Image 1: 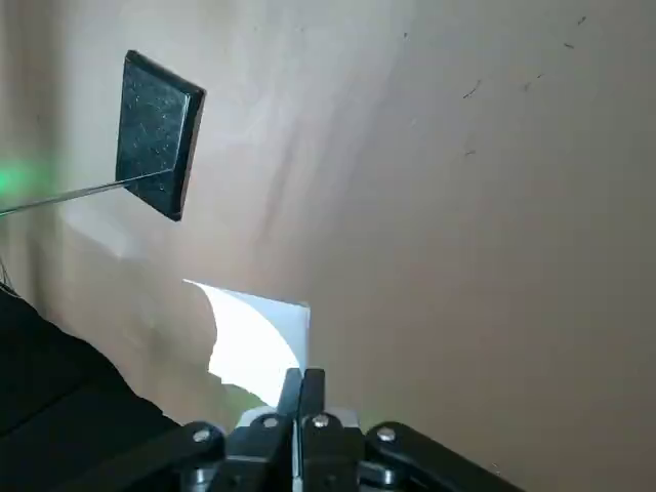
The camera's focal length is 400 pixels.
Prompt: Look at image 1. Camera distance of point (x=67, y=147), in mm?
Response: Around 682 mm.

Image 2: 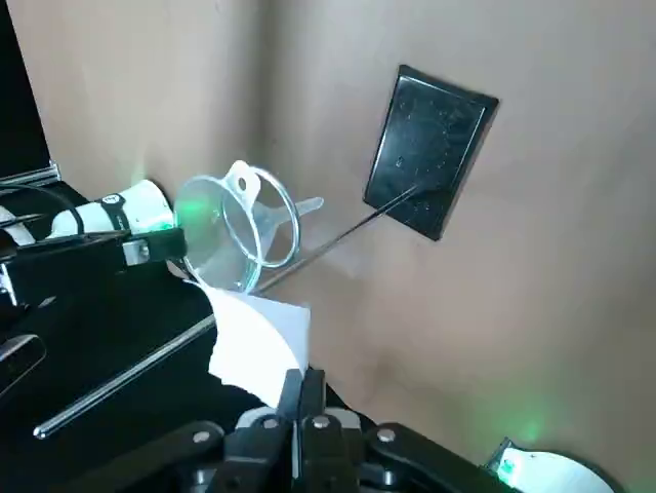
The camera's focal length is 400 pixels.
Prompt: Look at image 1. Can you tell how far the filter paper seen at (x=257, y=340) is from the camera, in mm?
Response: Around 179 mm.

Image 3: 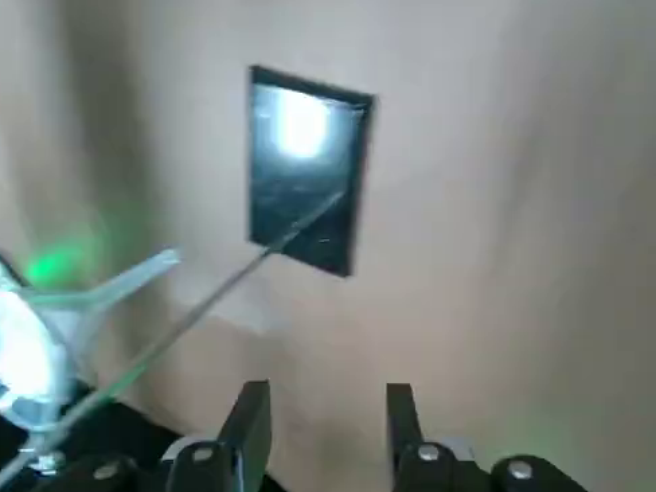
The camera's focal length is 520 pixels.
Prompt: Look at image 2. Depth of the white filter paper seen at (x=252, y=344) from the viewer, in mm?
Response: Around 178 mm.

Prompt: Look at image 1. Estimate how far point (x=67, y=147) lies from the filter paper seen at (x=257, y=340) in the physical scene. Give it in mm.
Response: Around 691 mm.

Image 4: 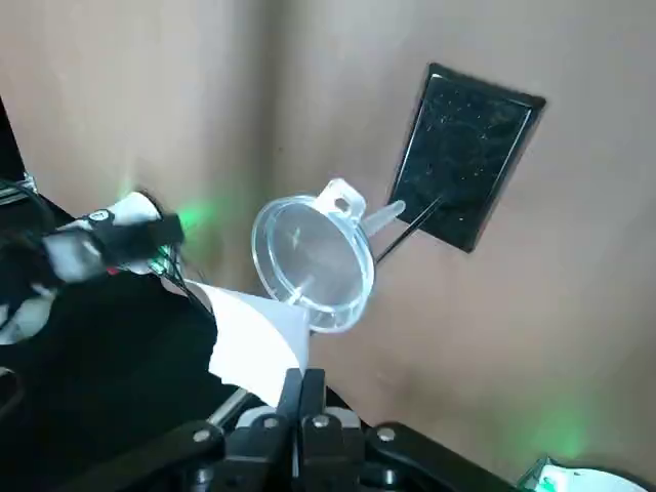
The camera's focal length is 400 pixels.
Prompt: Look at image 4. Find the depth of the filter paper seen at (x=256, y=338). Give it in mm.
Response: Around 178 mm.

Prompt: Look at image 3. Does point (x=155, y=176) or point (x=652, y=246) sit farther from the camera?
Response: Point (x=155, y=176).

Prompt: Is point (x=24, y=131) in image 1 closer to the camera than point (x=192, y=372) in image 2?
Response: Yes.

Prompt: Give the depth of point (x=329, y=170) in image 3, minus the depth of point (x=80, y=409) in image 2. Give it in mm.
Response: 251 mm.

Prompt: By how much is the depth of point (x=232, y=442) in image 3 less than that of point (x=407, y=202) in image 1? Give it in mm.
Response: 329 mm.

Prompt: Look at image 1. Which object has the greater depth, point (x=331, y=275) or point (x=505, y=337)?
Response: Point (x=331, y=275).

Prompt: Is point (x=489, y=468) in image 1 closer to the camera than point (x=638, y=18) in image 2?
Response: No.

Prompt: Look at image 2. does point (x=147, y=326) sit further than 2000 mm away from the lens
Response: No.

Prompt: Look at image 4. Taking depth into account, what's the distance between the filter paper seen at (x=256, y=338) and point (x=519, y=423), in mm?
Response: Around 605 mm.

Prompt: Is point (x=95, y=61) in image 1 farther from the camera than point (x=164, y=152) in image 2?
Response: No.

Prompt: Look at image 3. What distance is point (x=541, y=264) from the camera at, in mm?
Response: Around 471 mm.

